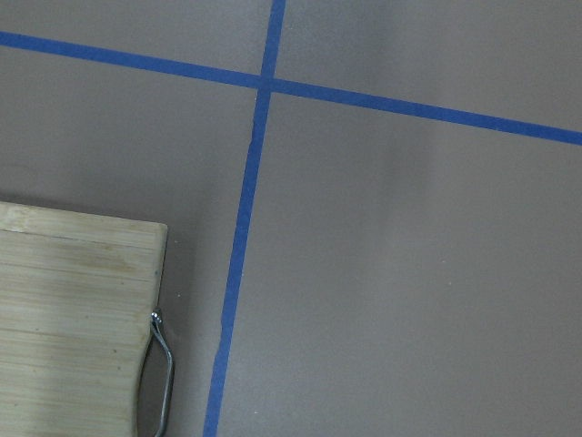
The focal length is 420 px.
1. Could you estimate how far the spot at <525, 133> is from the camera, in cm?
around 33.9 centimeters
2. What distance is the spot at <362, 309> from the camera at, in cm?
around 32.8 centimeters
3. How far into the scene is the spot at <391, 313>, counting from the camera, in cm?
around 33.0 centimeters
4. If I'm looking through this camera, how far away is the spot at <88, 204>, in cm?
around 31.3 centimeters
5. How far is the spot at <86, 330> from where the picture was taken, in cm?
around 29.5 centimeters
